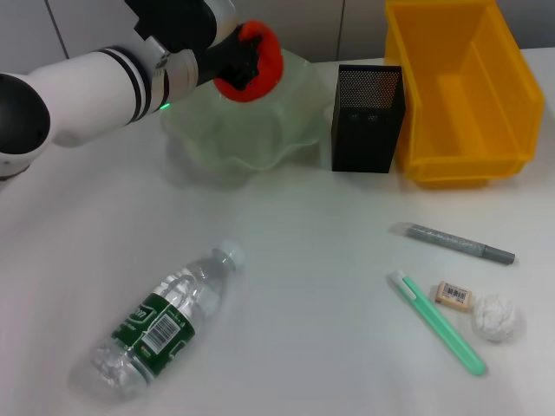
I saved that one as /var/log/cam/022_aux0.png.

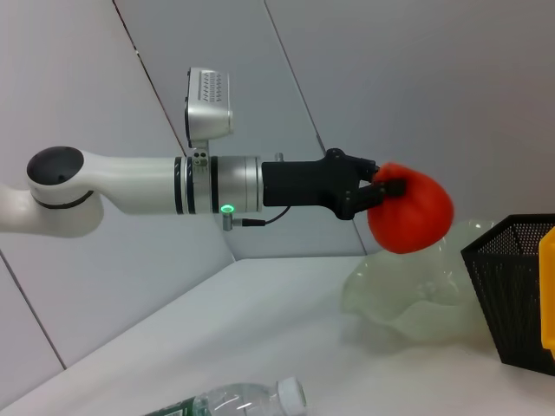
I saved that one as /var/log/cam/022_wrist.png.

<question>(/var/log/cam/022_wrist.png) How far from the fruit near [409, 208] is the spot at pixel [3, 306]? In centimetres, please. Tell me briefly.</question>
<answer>approx 72.2 cm</answer>
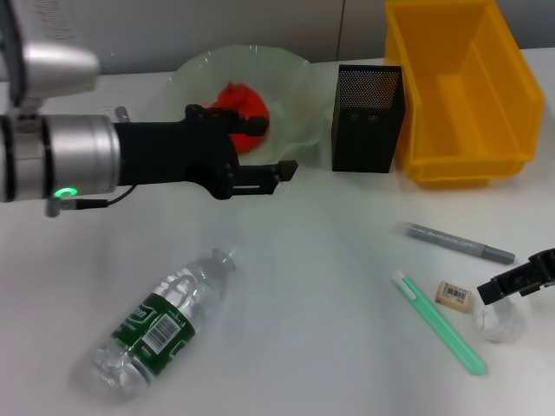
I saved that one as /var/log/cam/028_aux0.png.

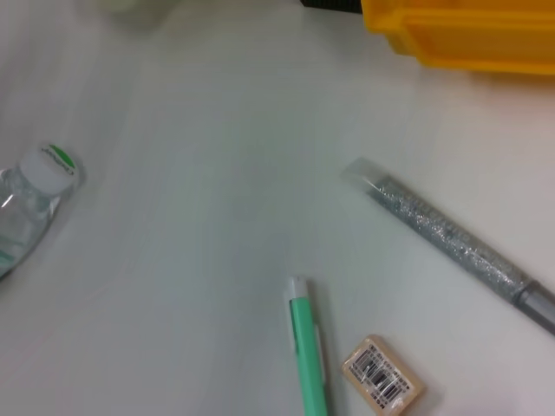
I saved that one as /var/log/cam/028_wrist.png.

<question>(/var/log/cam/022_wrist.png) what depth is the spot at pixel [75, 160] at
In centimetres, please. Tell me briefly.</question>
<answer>About 48.1 cm.</answer>
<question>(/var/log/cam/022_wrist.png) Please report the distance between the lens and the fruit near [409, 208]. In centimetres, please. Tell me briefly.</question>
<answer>Close to 47.9 cm.</answer>
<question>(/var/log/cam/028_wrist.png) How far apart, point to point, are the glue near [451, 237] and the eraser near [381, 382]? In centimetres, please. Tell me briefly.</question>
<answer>Approximately 6.9 cm.</answer>
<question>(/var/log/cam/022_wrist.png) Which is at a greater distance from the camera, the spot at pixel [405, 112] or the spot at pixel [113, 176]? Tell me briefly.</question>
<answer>The spot at pixel [405, 112] is the farther one.</answer>
